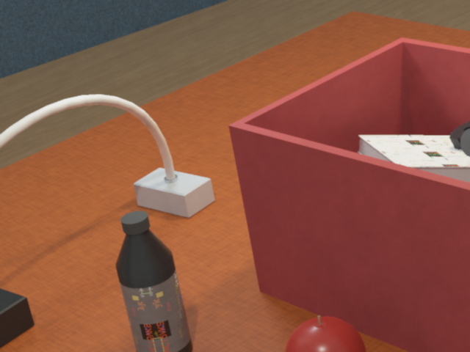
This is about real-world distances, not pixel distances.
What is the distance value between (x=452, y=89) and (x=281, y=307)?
345 mm

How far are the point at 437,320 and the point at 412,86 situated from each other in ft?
1.323

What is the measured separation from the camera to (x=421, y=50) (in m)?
1.518

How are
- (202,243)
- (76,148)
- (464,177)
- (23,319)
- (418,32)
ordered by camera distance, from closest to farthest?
(464,177) → (23,319) → (202,243) → (76,148) → (418,32)

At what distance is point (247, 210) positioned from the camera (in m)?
1.426

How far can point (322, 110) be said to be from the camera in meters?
1.465

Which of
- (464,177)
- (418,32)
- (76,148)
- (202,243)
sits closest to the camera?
(464,177)

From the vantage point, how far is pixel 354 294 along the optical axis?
4.389ft

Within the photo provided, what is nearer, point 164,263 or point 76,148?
point 164,263

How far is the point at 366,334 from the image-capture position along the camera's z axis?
135.0 centimetres

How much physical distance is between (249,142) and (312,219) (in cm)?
11.3

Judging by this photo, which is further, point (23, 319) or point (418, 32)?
point (418, 32)

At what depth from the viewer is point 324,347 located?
1219 millimetres

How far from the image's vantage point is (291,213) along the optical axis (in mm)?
1363

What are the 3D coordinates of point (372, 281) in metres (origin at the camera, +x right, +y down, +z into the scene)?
(0.147, 0.113, 1.305)

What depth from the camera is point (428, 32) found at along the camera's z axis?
2.210 meters

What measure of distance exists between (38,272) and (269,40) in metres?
3.220

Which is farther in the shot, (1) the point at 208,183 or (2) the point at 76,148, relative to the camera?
(2) the point at 76,148

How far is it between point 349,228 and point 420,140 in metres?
0.195

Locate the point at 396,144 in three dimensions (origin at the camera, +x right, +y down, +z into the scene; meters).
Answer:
(0.185, -0.037, 1.406)

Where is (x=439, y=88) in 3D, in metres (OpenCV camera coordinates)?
(0.254, -0.109, 1.522)

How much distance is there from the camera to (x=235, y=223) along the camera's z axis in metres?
1.652

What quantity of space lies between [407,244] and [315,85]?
290 millimetres
